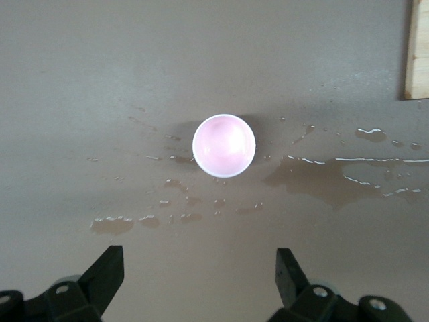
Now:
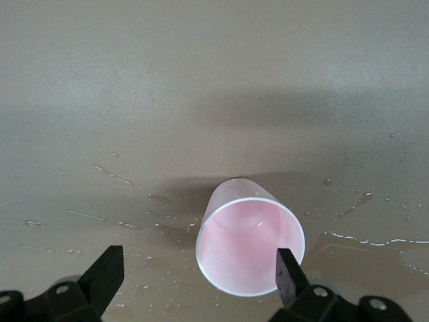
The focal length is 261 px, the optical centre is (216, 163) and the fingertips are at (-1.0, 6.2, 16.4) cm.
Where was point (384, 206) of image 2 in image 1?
[324, 135]
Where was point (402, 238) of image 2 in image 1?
[339, 157]
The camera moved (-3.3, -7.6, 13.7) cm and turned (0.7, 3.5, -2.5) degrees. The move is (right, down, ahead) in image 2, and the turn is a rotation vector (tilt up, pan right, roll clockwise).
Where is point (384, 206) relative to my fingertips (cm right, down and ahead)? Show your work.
In image 1: (324, 135)
Lens distortion: small
Without the rotation = (324, 135) rotated by (-0.7, -3.5, 2.5) degrees = (307, 143)
Parallax in x = 307 − 384 = -77 px
Pixels from centre = 307 − 216 = 91 px
Depth = (focal length × move right − pixels from centre × move ahead) ÷ parallax = (261 × (-3.3) − 91 × 13.7) ÷ (-77) = (-861.3 − 1246.7) ÷ (-77) = -2108 ÷ (-77) = 27.4 cm
Right of the camera ≈ 17.9 cm
Down from the camera ≈ 4.6 cm
From the fingertips = (right, down, depth) − fingertips = (17.9, 4.6, 27.4) − (-1.0, 6.2, 16.4) = (18.9, -1.6, 11.0) cm
Between the fingers? no
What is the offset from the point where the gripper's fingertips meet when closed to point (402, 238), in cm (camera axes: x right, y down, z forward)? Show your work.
In image 1: (339, 157)
Lens distortion: small
Without the rotation = (339, 157) rotated by (-0.7, -3.5, 2.5) degrees = (320, 165)
Parallax in x = 320 − 402 = -82 px
Pixels from centre = 320 − 216 = 104 px
Depth = (focal length × move right − pixels from centre × move ahead) ÷ parallax = (261 × (-3.3) − 104 × 13.7) ÷ (-82) = (-861.3 − 1424.8) ÷ (-82) = -2286.1 ÷ (-82) = 27.9 cm
Right of the camera ≈ 20.2 cm
Down from the camera ≈ 8.1 cm
From the fingertips = (right, down, depth) − fingertips = (20.2, 8.1, 27.9) − (-1.0, 6.2, 16.4) = (21.2, 1.9, 11.5) cm
Between the fingers? no
